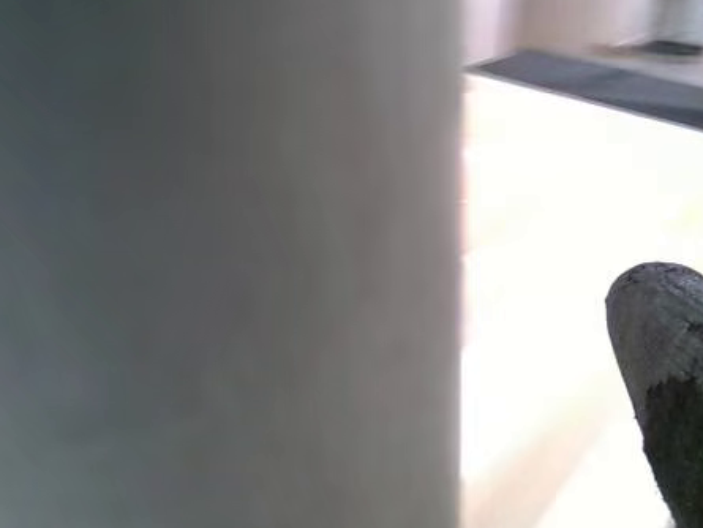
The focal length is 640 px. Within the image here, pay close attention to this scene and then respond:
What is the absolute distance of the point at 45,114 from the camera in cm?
5.8

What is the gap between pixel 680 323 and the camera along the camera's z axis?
0.076 meters

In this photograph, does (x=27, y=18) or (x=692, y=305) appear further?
(x=692, y=305)

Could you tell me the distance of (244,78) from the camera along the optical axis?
0.063m

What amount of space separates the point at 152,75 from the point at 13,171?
0.016 m

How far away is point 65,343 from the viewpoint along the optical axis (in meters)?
0.068

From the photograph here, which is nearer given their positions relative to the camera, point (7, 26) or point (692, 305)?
point (7, 26)

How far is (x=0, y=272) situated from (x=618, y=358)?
79 millimetres

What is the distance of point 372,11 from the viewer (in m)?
0.068

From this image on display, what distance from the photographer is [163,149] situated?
0.205 feet

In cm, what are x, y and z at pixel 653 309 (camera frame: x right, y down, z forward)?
(3.9, 0.6, 8.3)

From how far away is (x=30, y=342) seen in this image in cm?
6.7

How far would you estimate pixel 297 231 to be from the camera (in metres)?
0.071

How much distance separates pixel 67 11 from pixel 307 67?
23 millimetres

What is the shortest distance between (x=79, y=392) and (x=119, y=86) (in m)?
0.034

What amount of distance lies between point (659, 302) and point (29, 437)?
0.078 metres

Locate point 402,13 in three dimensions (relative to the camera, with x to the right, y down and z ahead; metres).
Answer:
(0.006, -0.028, 0.071)

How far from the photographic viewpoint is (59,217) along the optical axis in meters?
0.062

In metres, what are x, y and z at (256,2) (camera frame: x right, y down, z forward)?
(-0.009, -0.025, 0.061)
